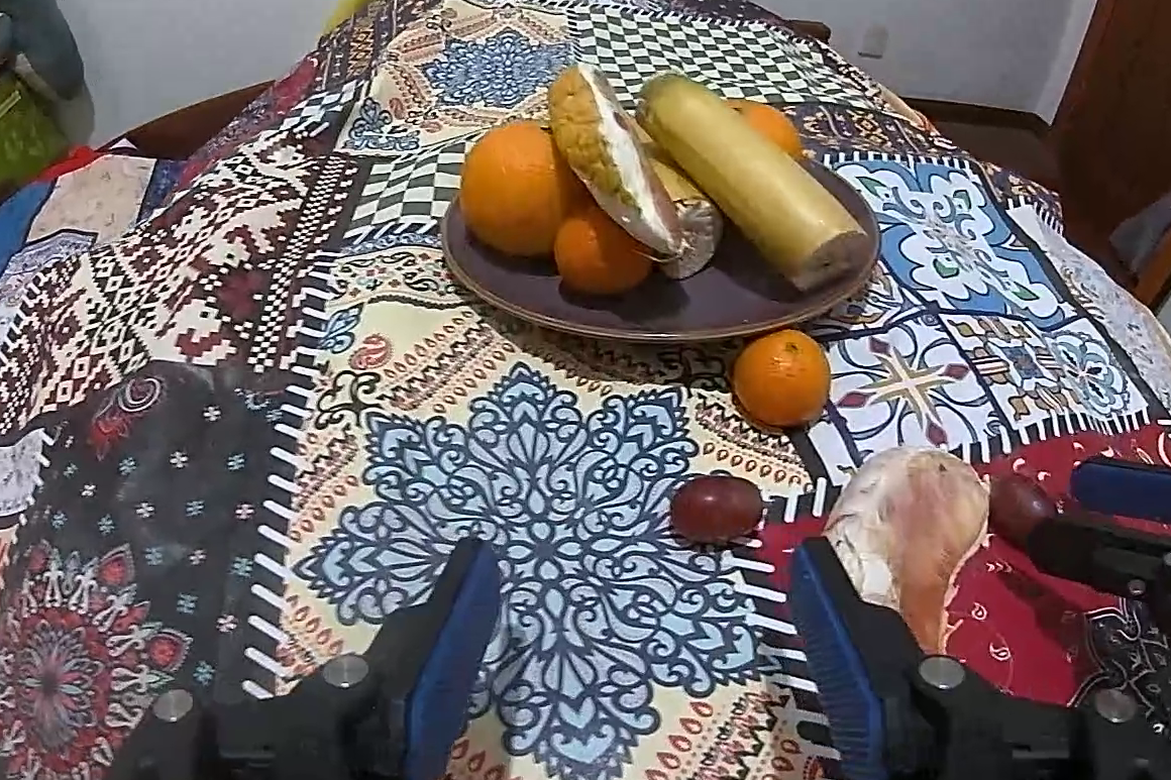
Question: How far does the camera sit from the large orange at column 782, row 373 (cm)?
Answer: 19.9 centimetres

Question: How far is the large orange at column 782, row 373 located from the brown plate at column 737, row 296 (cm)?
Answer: 5.6 centimetres

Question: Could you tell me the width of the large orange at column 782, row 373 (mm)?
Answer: 33 millimetres

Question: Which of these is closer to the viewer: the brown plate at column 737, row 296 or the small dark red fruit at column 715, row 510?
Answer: the small dark red fruit

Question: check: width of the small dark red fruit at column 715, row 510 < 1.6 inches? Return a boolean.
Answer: true

